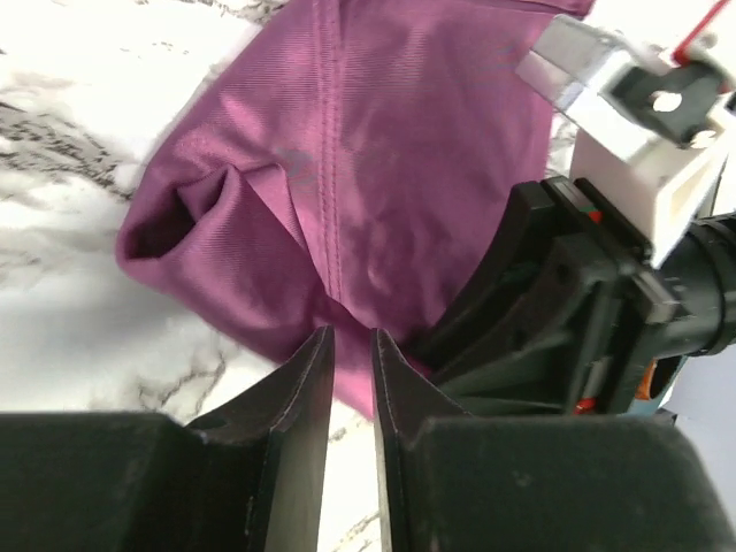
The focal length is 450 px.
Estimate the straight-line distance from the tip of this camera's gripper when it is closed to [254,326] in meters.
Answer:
0.039

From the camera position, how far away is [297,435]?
0.074 metres

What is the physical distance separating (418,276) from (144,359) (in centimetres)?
12.6

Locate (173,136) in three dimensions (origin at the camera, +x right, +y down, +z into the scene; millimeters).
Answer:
(-60, -44, 135)

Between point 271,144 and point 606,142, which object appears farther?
point 271,144

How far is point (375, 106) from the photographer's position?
178mm

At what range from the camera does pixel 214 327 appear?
16.2cm

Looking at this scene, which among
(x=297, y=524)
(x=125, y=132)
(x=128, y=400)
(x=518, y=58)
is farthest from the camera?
(x=518, y=58)

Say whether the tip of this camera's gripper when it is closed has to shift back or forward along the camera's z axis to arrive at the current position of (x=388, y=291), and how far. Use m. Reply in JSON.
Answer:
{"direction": "forward", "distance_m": 0.064}

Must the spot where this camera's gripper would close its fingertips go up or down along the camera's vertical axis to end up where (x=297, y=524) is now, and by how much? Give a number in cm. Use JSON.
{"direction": "down", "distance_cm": 2.3}

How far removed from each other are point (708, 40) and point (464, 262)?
14.1 centimetres

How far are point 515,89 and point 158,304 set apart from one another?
0.194 metres

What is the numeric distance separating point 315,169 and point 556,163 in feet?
0.577

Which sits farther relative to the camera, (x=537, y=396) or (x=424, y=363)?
(x=424, y=363)

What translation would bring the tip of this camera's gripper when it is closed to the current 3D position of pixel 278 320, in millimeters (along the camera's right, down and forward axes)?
(-28, -4, 20)

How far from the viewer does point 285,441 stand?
65 millimetres

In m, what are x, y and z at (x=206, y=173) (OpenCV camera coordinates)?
(-0.053, -0.035, 0.144)

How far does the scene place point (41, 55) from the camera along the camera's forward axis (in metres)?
0.111

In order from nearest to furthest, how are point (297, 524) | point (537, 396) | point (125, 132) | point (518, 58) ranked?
point (297, 524) → point (125, 132) → point (537, 396) → point (518, 58)

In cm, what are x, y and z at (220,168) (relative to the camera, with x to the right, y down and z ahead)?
(-4.9, -3.7, 14.5)

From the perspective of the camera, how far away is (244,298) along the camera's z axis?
15.7 centimetres

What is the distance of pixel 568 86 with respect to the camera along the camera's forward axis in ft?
0.428

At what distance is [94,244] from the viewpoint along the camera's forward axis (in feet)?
0.429

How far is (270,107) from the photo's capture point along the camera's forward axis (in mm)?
150

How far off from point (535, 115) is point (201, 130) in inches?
7.18

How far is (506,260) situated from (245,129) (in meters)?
0.113
